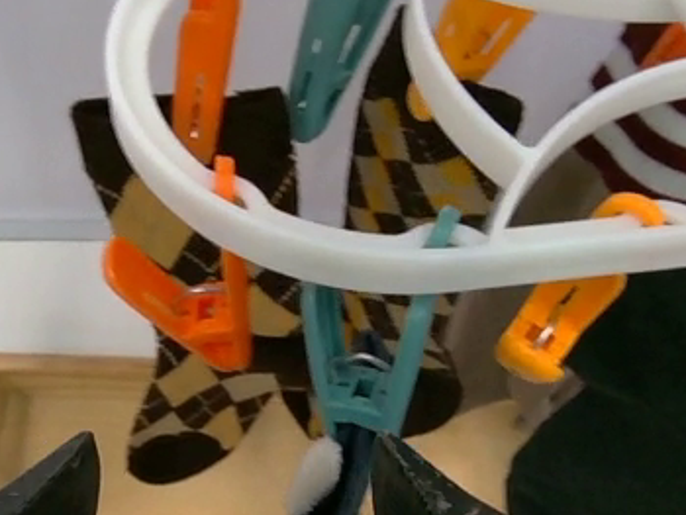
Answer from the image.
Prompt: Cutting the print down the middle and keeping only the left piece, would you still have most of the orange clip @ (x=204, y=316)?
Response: Yes

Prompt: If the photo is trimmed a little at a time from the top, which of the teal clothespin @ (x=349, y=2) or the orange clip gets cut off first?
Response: The teal clothespin

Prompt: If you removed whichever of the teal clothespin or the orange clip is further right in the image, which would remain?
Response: The orange clip

